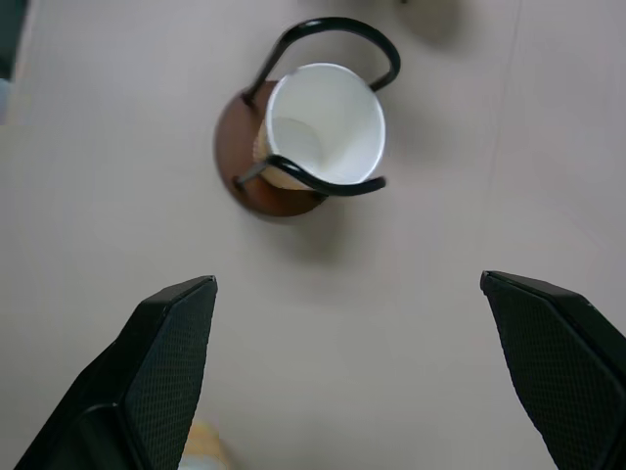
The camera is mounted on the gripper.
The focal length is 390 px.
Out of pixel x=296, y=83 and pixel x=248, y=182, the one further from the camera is pixel x=248, y=182.
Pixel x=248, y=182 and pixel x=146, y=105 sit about 8.8 cm from each other.
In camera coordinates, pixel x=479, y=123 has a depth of 37.3 cm.
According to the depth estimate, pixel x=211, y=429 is 29.2 cm from the camera.
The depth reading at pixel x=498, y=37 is 38.8 cm.
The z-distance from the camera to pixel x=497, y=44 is 38.8 cm.
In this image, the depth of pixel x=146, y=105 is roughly 26.4 cm.
